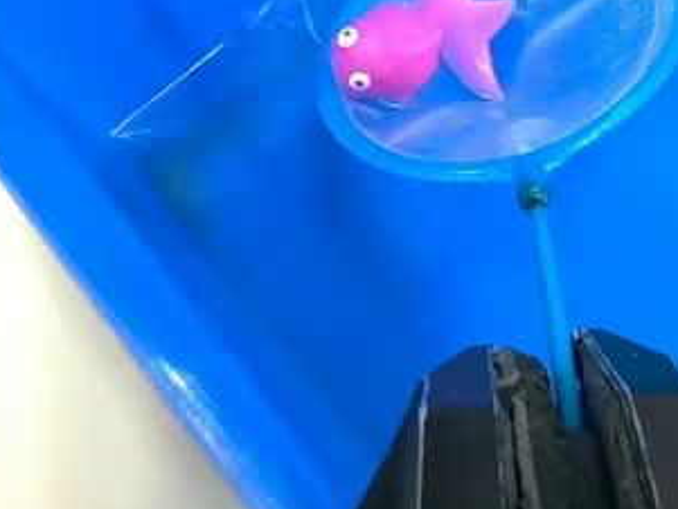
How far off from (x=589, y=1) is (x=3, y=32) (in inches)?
4.52

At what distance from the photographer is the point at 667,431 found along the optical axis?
2.59 inches

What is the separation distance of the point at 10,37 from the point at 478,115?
96mm

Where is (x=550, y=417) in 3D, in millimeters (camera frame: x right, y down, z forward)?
(19, 14, 76)

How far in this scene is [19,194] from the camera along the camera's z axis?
5.89 inches

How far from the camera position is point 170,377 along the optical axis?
0.130 meters

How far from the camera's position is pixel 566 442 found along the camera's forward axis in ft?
0.241

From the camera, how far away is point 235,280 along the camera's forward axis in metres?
0.211

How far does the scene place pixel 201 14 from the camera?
0.215 metres

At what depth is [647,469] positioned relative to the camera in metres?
0.062

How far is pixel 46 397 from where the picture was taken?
0.732 feet

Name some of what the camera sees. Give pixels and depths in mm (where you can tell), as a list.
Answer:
- pink toy fish (411, 37): 174 mm
- net (503, 46)

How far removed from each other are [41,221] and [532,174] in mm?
79

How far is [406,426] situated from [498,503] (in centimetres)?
1.3

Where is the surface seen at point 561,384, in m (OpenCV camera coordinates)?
(0.022, 0.013, 0.087)
